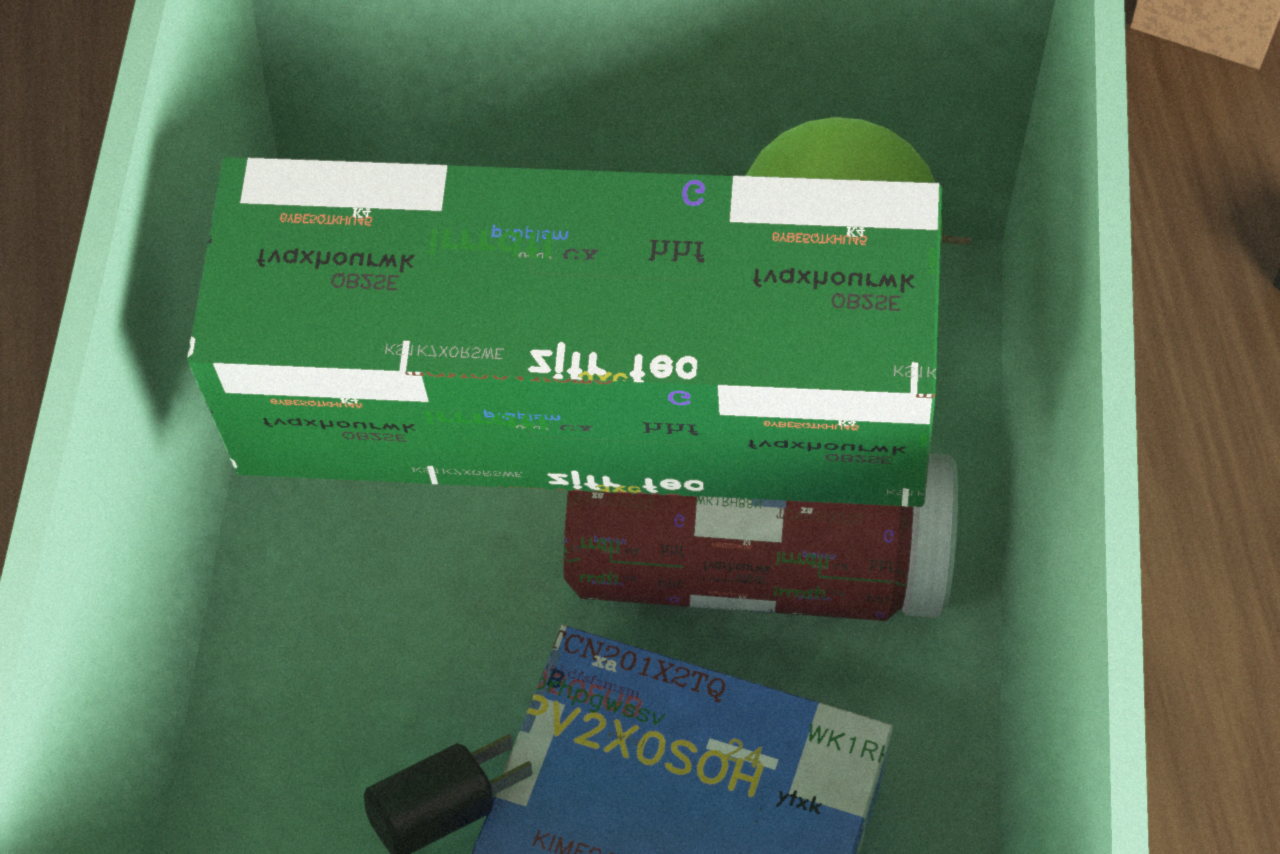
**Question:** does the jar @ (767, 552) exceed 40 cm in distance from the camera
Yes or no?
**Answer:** Yes

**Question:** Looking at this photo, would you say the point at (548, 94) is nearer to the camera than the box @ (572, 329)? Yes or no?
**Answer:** No

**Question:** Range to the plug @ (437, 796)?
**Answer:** 82.8 cm

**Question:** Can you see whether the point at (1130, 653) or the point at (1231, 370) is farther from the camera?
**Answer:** The point at (1231, 370)

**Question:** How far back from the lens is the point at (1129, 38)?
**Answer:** 108.4 cm

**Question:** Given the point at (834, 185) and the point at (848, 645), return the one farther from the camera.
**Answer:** The point at (848, 645)

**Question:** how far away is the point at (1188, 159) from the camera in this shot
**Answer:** 105.1 cm

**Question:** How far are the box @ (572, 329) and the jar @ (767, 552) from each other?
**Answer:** 17.4 cm

